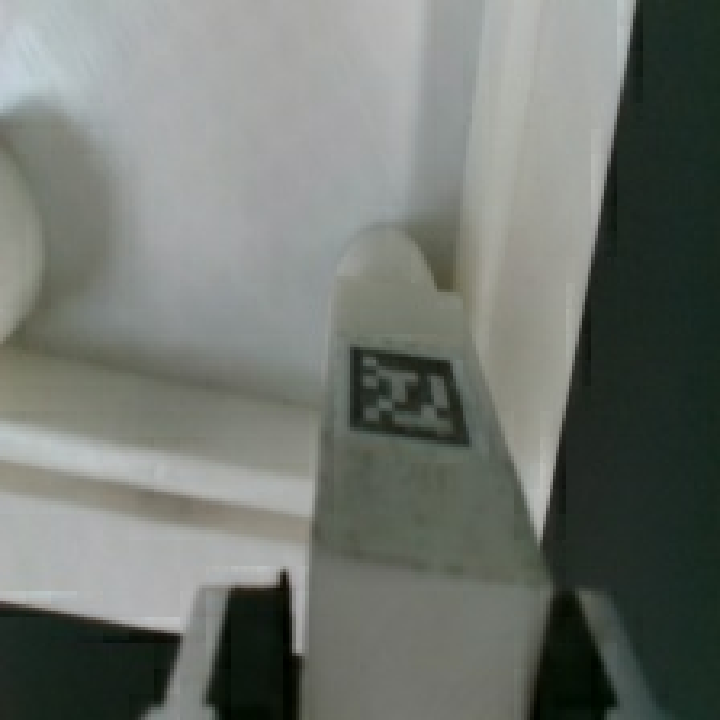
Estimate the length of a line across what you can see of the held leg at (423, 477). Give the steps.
Real size ≈ 2.8 cm
Edges: (321, 472), (520, 483)
Size in the image = √((520 - 321)² + (483 - 472)²) = 199 px
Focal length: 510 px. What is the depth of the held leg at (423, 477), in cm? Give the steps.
Depth = focal length × real size / size in the image = 510 × 2.8 / 199 = 7.2 cm
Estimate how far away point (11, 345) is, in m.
0.145
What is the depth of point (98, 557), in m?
0.133
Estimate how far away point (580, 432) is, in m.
0.160
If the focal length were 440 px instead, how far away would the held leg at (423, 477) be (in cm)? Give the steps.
Depth = focal length × real size / size in the image = 440 × 2.8 / 199 = 6.2 cm
